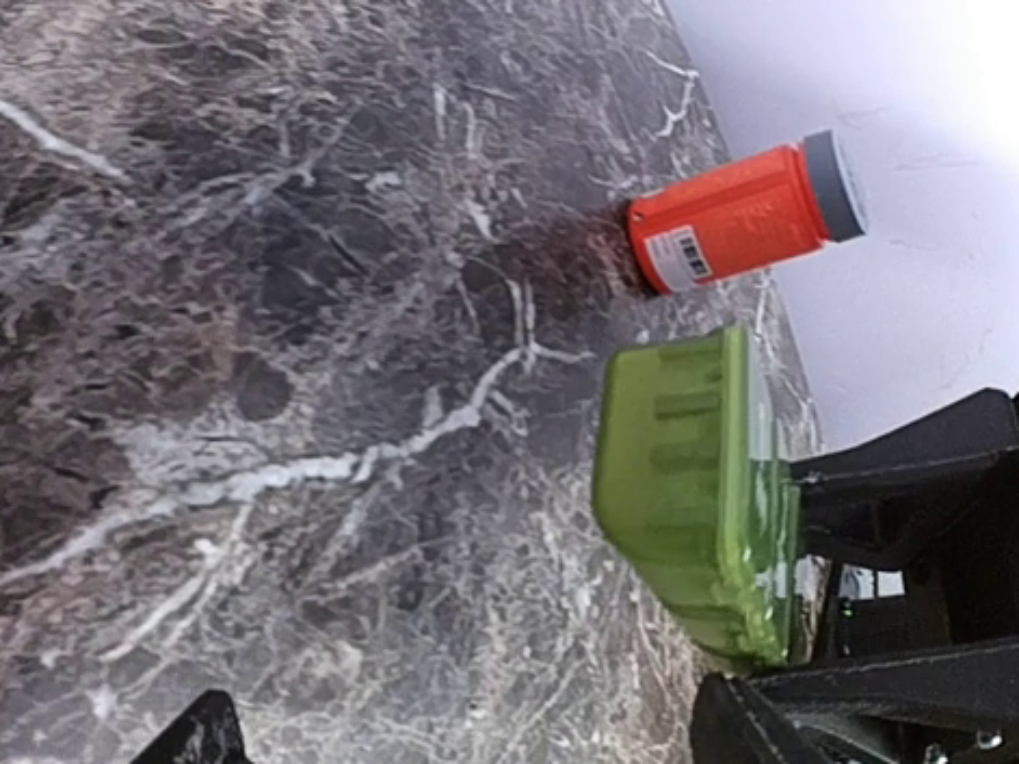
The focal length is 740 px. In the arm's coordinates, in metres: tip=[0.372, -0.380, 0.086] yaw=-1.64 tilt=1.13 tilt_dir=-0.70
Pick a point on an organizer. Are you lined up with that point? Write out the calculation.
Organizer: pixel (695, 492)
Spot straight below the gripper: (205, 687)
Offset right in the image: about 0.010 m
Offset up in the image: about 0.030 m
Image right, in the arm's axes = (cos(yaw), sin(yaw)) = (cos(-1.64), sin(-1.64)) = (-0.069, -0.998)
Image up, in the arm's axes = (-sin(yaw), cos(yaw)) = (0.998, -0.069)
Move = offset right * image right + offset up * image up = 0.010 * (-0.069, -0.998) + 0.030 * (0.998, -0.069) = (0.029, -0.012) m
Target = tip + move = (0.372, -0.380) + (0.029, -0.012) = (0.401, -0.392) m
Length of the move = sqrt(0.029^2 + (-0.012)^2) = 0.031 m
Lined up (within 0.02 m)? 0.031 >= 0.02, so no
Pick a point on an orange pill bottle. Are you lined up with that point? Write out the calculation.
Orange pill bottle: pixel (738, 219)
Spot straight below the gripper: (205, 687)
Offset right in the image: about 0.204 m
Offset up in the image: about 0.181 m
Image right, in the arm's axes = (cos(yaw), sin(yaw)) = (cos(-1.64), sin(-1.64)) = (-0.069, -0.998)
Image up, in the arm's axes = (-sin(yaw), cos(yaw)) = (0.998, -0.069)
Move = offset right * image right + offset up * image up = 0.204 * (-0.069, -0.998) + 0.181 * (0.998, -0.069) = (0.167, -0.216) m
Target = tip + move = (0.372, -0.380) + (0.167, -0.216) = (0.539, -0.596) m
Length of the move = sqrt(0.167^2 + (-0.216)^2) = 0.273 m
Lined up (within 0.02 m)? 0.273 >= 0.02, so no
